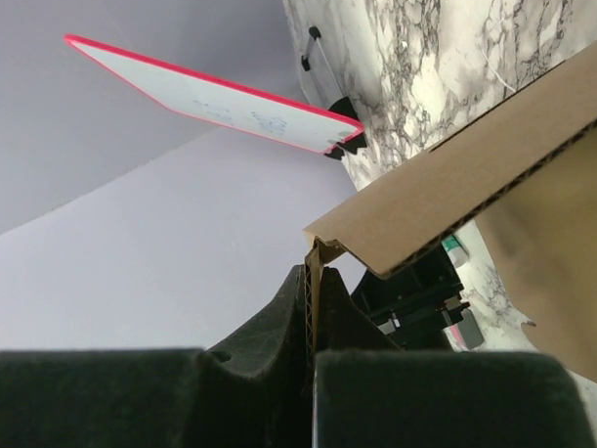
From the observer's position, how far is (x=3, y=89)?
1.978 ft

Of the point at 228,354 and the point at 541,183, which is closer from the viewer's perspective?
the point at 228,354

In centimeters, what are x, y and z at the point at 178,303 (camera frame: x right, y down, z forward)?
(-22.1, 14.8, 80.9)

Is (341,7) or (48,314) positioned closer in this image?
(341,7)

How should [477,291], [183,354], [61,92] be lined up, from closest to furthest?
1. [183,354]
2. [477,291]
3. [61,92]

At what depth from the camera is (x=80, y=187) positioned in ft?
2.80

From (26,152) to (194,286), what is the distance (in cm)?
34.9

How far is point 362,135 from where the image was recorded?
21.96 inches

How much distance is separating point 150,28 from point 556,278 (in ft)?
1.99

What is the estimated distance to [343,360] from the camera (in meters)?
0.03

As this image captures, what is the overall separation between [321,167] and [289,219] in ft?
0.41

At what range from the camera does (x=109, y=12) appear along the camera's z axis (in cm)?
57.3

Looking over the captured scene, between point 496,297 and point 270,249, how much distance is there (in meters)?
0.50

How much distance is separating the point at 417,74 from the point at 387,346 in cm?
29.1

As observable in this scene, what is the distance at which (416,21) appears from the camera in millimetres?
283

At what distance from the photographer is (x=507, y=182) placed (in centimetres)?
9.4

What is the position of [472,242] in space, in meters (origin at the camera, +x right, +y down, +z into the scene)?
(0.155, 0.016, 0.366)

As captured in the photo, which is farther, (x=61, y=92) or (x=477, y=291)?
(x=61, y=92)

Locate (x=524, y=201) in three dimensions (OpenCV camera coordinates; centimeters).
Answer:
(13.8, -1.3, 24.8)

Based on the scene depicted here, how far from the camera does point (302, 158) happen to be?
86.0 centimetres

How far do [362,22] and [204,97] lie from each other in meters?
0.22

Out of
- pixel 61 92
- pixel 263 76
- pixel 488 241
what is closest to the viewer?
pixel 488 241

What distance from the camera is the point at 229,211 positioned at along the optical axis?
0.85 m
